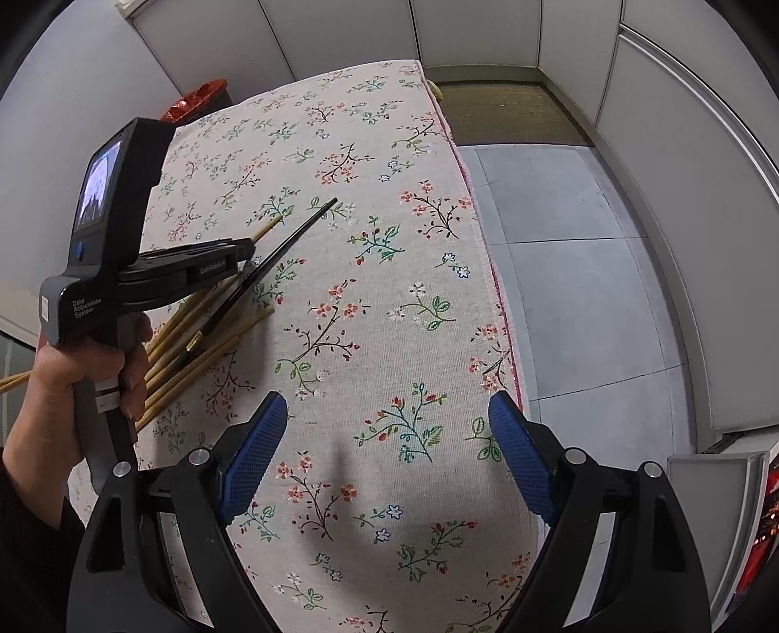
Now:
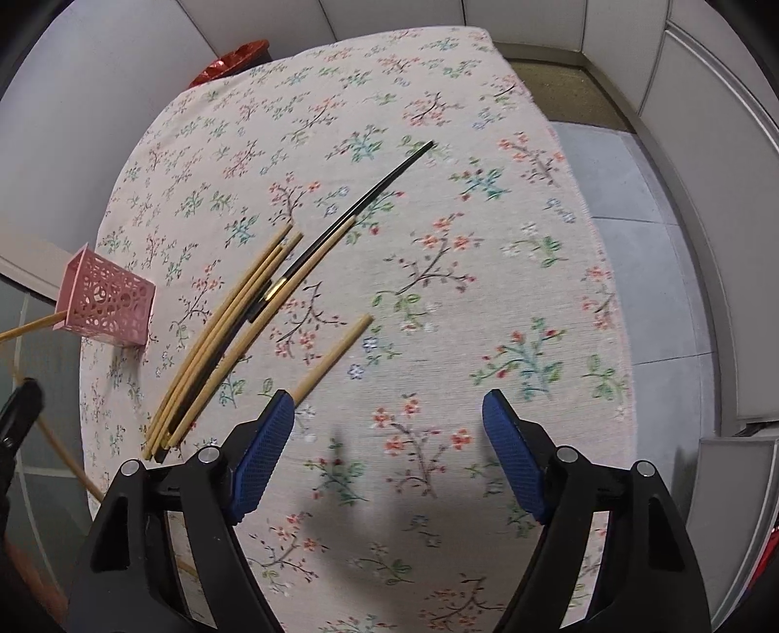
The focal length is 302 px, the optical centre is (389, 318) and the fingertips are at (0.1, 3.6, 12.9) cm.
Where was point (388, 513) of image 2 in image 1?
[296, 549]
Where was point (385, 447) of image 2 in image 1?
[288, 495]
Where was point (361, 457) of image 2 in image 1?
[271, 502]
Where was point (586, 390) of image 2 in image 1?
[470, 452]
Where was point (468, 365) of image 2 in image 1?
[352, 428]
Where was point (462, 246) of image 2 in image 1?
[351, 313]
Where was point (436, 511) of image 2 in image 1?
[334, 551]
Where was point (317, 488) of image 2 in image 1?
[242, 524]
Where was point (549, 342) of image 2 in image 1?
[430, 406]
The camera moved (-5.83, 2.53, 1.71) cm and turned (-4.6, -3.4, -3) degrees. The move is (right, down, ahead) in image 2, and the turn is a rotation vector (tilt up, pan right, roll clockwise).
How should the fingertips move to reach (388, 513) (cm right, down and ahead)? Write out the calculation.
In image 1: (296, 549)
Lens distortion: too large to triangulate
Depth: about 14.4 cm
Right of the camera: about -0.1 cm
Down from the camera: about 11.0 cm
Offset = (right, down, depth) - fingertips = (-0.1, 11.0, 14.4) - (0.1, 3.6, 12.9) = (-0.2, 7.4, 1.5) cm
Would closing now pinch that exact spot? no
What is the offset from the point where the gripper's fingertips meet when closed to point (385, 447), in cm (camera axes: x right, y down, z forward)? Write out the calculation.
In image 1: (288, 495)
Lens distortion: too large to triangulate
Depth: about 15.6 cm
Right of the camera: about -0.2 cm
Down from the camera: about 7.1 cm
Offset = (right, down, depth) - fingertips = (-0.2, 7.1, 15.6) - (0.1, 3.6, 12.9) = (-0.3, 3.5, 2.7) cm
Would closing now pinch that exact spot? no
